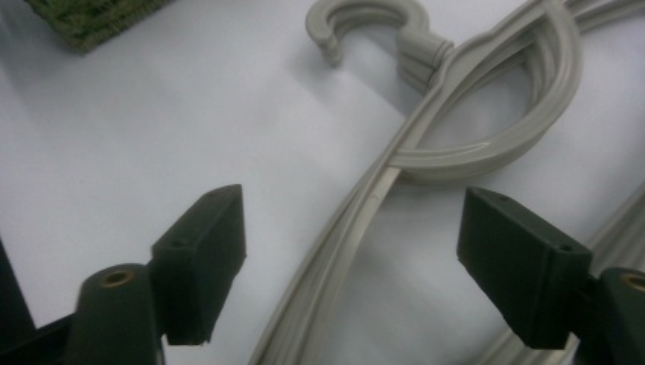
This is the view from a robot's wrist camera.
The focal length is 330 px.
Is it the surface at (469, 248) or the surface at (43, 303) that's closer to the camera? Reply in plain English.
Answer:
It's the surface at (469, 248).
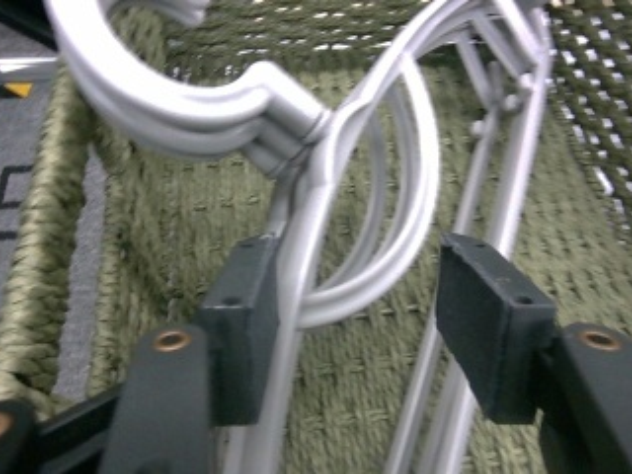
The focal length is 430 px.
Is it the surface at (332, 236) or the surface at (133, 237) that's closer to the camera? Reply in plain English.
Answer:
It's the surface at (133, 237).
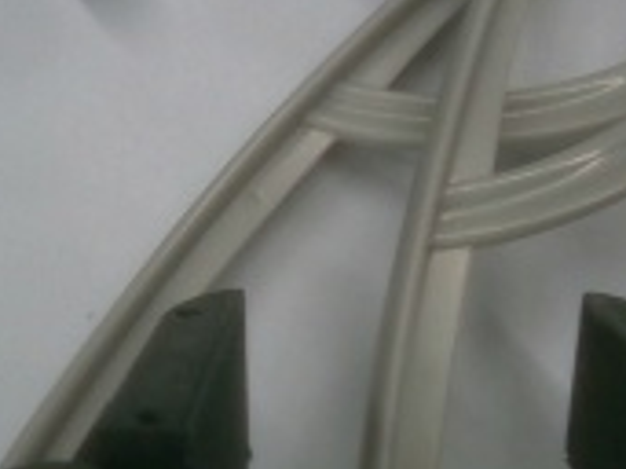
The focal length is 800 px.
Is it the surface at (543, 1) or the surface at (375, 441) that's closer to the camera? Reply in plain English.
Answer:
It's the surface at (375, 441).
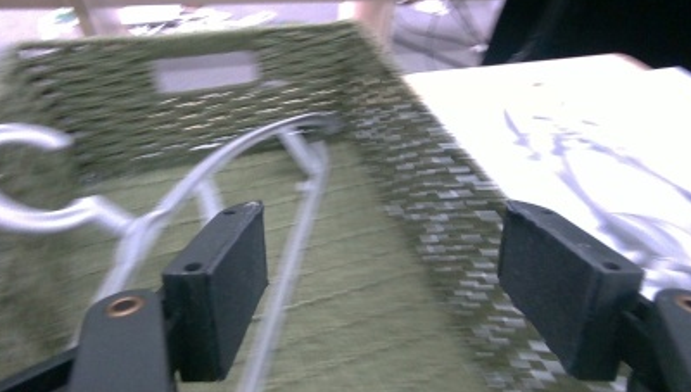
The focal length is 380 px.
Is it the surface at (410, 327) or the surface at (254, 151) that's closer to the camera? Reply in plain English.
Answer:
It's the surface at (410, 327).
